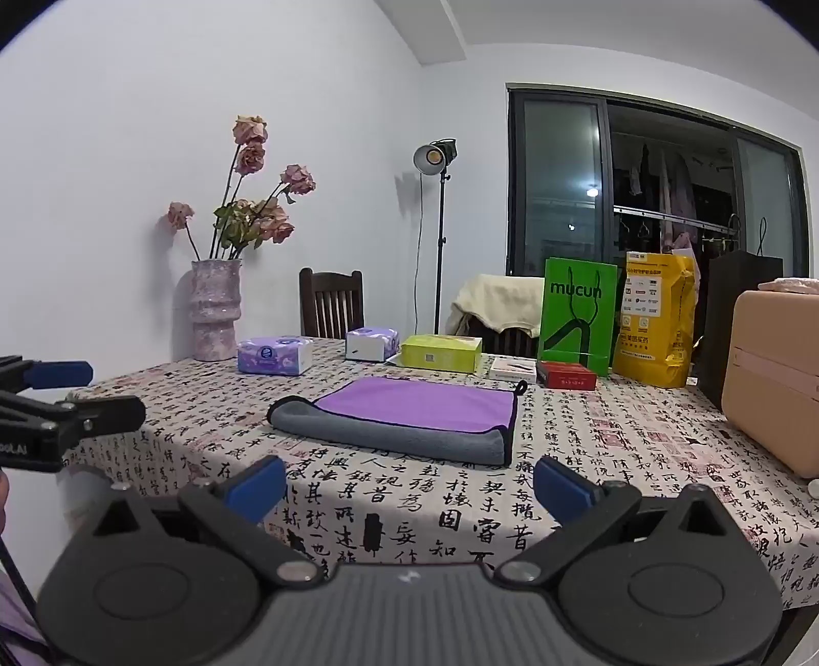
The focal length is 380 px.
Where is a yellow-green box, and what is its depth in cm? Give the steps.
Position in the image: (430, 352)
Endpoints: (400, 350), (481, 355)
Apparent size = sqrt((481 - 400)**2 + (355 - 350)**2) = 81 px
Physical size ~ 17.6 cm
Distance = focal length * physical size / apparent size = 380 * 17.6 / 81 = 82.6 cm
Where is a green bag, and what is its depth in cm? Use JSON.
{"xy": [578, 290], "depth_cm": 81.4}
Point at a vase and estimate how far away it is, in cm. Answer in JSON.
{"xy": [214, 294], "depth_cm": 78.4}
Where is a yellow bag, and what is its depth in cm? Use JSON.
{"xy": [652, 352], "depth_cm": 75.4}
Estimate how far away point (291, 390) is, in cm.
63.0
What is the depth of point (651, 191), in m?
2.74
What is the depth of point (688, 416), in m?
0.55
